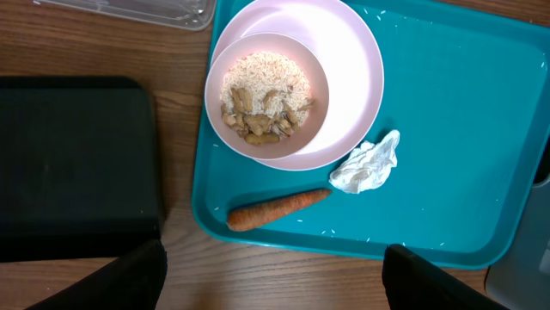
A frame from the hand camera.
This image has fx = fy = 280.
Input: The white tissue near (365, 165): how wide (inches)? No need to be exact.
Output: 2 inches
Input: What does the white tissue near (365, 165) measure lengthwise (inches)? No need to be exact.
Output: 4 inches
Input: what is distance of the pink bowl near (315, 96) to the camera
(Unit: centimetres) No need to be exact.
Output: 29 centimetres
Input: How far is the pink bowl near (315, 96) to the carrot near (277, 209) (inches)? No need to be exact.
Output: 5 inches
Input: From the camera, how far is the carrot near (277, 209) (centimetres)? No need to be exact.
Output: 32 centimetres
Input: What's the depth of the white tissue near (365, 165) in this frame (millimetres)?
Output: 321 millimetres
